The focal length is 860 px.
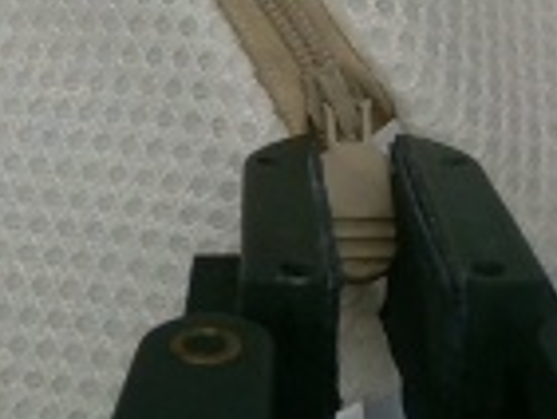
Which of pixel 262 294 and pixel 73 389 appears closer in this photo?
pixel 262 294

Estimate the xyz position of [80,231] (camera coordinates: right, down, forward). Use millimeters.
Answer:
(-24, 3, 105)

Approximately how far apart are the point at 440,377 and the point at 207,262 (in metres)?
0.025

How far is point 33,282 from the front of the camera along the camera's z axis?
10.6cm

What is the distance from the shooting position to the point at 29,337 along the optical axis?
0.105 m

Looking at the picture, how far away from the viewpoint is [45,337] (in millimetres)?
104

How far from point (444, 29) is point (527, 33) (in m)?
0.015

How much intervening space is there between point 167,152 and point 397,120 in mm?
28

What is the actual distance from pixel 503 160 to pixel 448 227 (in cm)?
3.1

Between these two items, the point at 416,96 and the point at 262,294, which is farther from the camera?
the point at 416,96

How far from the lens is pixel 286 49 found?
0.330 feet

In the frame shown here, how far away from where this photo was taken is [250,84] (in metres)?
0.100

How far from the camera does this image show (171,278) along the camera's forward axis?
0.332 ft

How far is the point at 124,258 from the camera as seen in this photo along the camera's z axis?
0.337 feet

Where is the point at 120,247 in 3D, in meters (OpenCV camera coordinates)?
(-0.019, 0.004, 0.103)

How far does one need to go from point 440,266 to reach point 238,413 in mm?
24

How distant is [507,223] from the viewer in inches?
3.17

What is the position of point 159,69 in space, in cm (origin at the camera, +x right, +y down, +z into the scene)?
(-1.4, -1.7, 10.3)

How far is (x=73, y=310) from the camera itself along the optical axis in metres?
0.104
